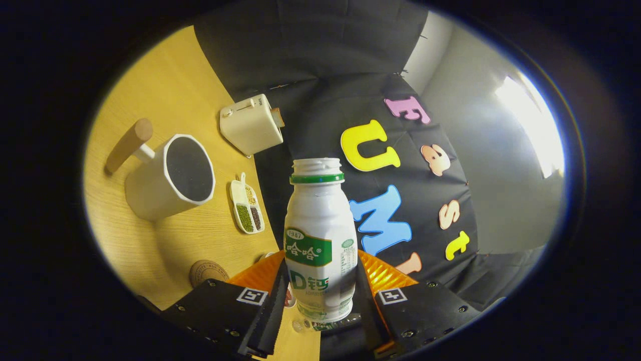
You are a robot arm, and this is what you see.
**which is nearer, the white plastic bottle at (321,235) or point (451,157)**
The white plastic bottle at (321,235) is closer to the camera.

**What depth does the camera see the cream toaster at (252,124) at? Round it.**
Estimated at 57 cm.

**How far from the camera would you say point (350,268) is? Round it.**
I'd estimate 11 cm.

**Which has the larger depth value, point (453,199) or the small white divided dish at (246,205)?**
Farther: point (453,199)

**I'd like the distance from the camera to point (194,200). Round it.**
16 cm from the camera.

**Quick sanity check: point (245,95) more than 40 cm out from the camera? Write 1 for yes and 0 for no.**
1

